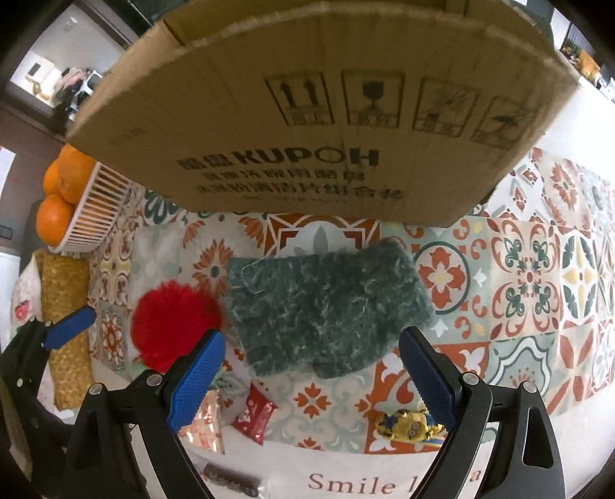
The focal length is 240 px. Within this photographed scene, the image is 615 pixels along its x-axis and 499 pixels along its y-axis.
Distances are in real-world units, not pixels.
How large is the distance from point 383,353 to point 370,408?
0.039 metres

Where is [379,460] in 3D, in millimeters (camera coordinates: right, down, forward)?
(48, 138, 119)

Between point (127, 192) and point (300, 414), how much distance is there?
0.284 metres

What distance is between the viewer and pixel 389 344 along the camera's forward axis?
133 mm

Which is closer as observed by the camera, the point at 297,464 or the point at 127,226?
the point at 297,464

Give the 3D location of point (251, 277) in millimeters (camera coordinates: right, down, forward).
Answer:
(-41, 9, 157)

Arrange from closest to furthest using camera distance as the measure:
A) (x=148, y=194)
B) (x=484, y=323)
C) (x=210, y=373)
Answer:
(x=210, y=373) → (x=484, y=323) → (x=148, y=194)

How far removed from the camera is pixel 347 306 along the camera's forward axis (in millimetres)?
142

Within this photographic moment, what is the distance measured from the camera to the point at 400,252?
139 millimetres

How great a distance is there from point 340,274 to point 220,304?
0.089 metres

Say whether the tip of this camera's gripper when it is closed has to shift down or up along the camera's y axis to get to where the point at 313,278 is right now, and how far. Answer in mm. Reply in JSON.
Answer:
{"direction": "up", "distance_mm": 28}

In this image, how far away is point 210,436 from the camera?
0.485 feet

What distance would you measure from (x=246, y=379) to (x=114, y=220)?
0.798ft

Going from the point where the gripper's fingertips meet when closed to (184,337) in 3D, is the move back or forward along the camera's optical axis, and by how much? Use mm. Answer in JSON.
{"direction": "forward", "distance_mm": 33}

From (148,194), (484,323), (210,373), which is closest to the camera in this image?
(210,373)

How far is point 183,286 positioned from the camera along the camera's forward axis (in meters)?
0.173

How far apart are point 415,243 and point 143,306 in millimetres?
234

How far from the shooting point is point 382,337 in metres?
0.135

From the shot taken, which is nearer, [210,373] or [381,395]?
[210,373]

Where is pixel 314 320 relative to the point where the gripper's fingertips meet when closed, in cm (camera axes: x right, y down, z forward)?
(0.1, -0.1, 1.5)

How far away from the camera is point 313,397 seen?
0.453 feet

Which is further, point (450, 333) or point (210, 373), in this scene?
point (450, 333)

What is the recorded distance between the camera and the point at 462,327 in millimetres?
124

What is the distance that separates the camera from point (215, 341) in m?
0.094

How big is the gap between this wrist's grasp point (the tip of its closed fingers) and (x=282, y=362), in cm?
3.7

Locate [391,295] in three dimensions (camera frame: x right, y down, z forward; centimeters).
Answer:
(4.8, 1.9, 13.7)

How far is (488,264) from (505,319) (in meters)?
0.040
